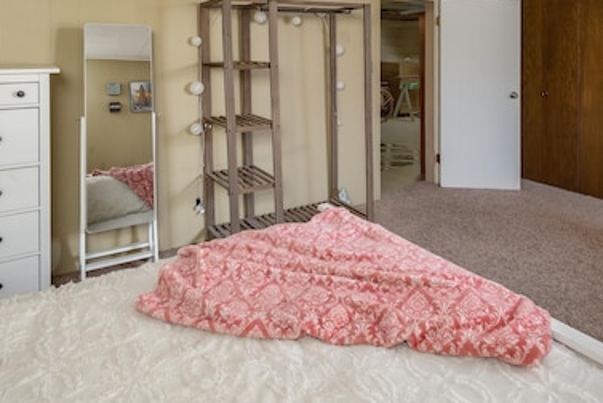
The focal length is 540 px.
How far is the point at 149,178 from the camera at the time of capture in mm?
3530

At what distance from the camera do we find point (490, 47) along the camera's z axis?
16.9 ft

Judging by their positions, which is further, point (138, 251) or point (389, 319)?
point (138, 251)

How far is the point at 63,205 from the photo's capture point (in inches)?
134

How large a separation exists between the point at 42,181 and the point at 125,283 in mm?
1299

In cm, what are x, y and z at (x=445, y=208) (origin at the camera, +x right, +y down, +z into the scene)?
(127, 6, 472)

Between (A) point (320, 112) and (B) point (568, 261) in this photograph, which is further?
(A) point (320, 112)

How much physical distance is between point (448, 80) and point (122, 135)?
3.30 metres

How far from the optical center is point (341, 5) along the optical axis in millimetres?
3690

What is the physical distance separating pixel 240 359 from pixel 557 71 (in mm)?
4811

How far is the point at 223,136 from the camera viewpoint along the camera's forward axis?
3961mm

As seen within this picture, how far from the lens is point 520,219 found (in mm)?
4348

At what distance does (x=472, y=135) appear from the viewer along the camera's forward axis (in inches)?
209

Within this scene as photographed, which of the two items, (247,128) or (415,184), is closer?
(247,128)

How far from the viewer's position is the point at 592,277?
319 cm

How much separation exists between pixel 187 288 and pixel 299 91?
289cm

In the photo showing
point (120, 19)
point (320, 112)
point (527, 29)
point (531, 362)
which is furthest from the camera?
point (527, 29)

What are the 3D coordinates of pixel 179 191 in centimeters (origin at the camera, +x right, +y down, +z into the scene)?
(-86, -8, 383)

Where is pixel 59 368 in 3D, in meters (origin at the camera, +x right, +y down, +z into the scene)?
(-0.61, 0.42, 1.40)

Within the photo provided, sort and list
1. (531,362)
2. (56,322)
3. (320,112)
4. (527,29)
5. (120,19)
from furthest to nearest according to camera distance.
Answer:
1. (527,29)
2. (320,112)
3. (120,19)
4. (56,322)
5. (531,362)

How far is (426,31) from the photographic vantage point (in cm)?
541

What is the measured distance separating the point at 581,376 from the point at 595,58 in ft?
14.1

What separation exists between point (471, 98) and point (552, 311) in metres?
2.98
